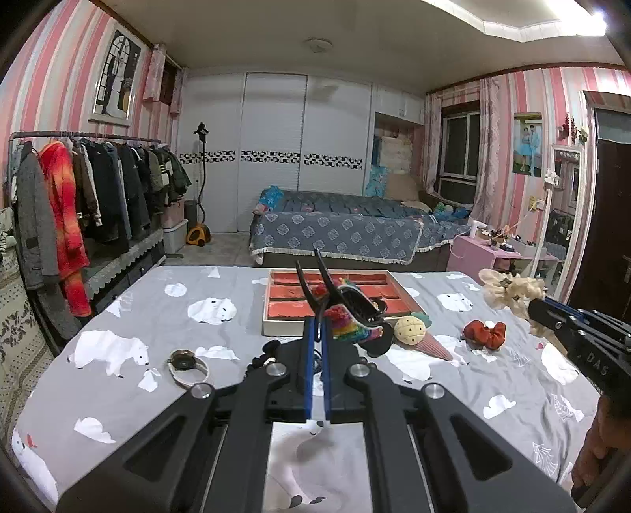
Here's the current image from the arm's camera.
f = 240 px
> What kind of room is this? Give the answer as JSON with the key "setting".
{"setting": "bedroom"}
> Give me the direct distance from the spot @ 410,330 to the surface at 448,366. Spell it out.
Ten centimetres
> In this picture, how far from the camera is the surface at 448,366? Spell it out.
Thirty-five centimetres
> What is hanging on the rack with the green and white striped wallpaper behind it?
The wallpaper is pink and white striped, not green, and clothes are hanging on the rack in front of it.
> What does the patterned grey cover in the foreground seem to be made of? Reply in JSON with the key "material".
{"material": "fabric"}
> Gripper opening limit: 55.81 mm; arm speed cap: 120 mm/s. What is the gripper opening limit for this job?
The gripper opening limit is 55.81 mm.
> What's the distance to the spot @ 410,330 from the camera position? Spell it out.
Forty centimetres
